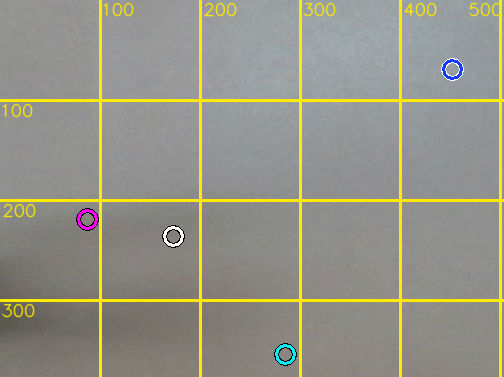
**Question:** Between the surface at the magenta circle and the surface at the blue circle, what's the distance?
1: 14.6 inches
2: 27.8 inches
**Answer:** 1

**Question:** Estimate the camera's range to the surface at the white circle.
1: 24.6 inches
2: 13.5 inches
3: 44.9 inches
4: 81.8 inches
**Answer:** 1

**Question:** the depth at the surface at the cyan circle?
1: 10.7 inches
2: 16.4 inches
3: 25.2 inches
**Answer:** 3

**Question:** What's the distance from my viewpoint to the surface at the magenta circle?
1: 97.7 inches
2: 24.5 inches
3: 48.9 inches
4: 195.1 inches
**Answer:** 2

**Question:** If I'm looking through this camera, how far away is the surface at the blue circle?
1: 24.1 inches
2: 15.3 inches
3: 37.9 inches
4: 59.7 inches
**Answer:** 1

